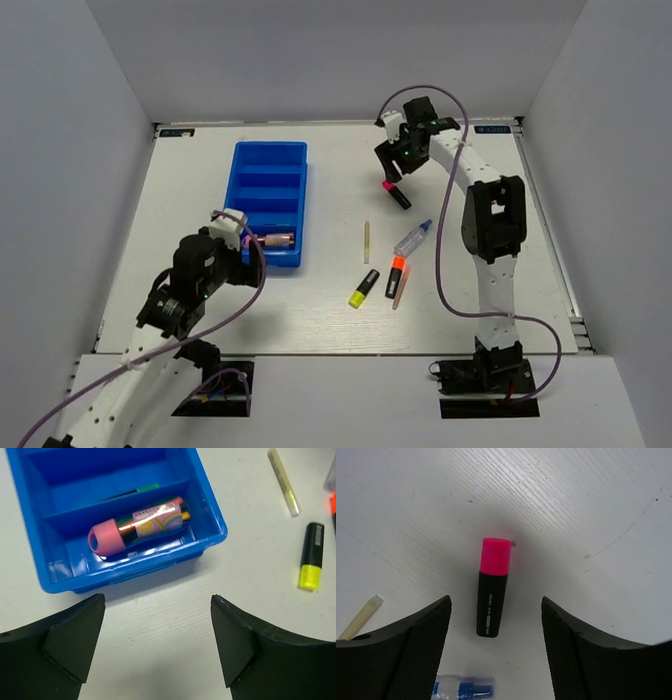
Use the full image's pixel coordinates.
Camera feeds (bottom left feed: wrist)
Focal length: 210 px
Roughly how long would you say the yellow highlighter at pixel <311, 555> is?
0.107 meters
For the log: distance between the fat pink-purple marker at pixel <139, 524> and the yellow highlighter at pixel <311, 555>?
0.257 meters
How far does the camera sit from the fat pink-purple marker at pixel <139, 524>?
0.254 meters
